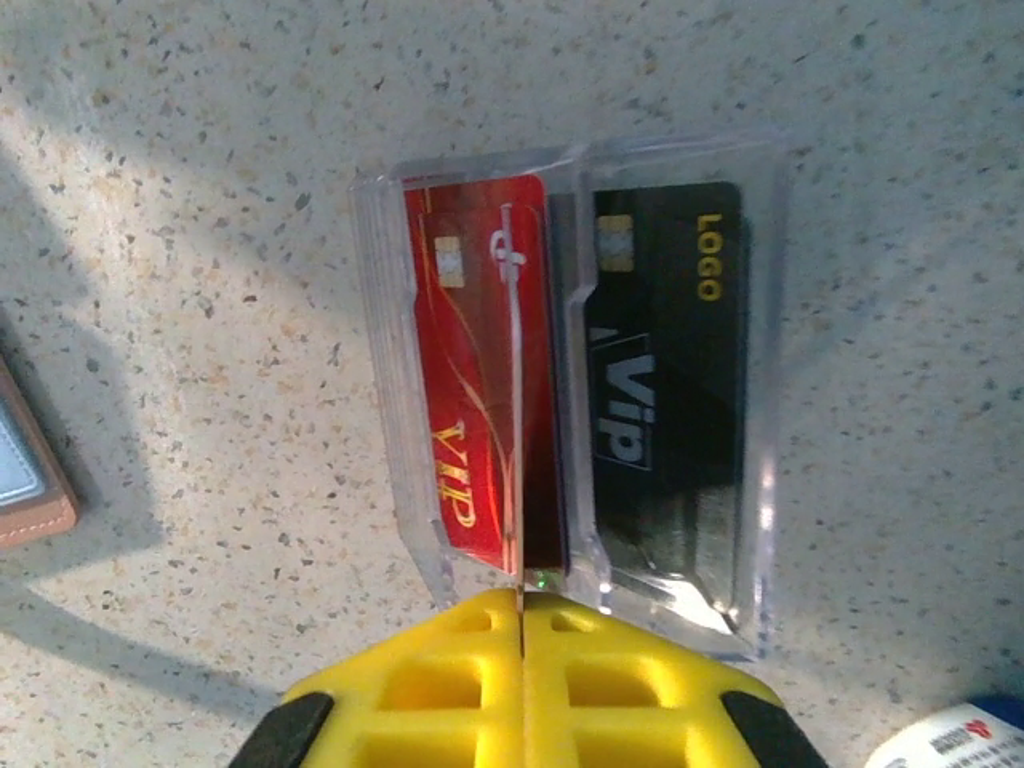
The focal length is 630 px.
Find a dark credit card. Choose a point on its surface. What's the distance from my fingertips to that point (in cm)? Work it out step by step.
Where the fingertips would meet: pixel (523, 623), depth ≈ 9.3 cm
Dark credit card: pixel (666, 304), depth ≈ 11.8 cm
Forward = object depth - fingertip depth = 11.8 - 9.3 = 2.5 cm
Right of the fingertips ≈ 2.7 cm
Down from the fingertips ≈ -5.1 cm
Distance = √(forward² + right² + down²) = √(2.5² + 2.7² + (-5.1)²) = 6.3 cm
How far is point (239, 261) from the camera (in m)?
0.162
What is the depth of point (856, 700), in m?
0.211
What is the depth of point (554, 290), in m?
0.117
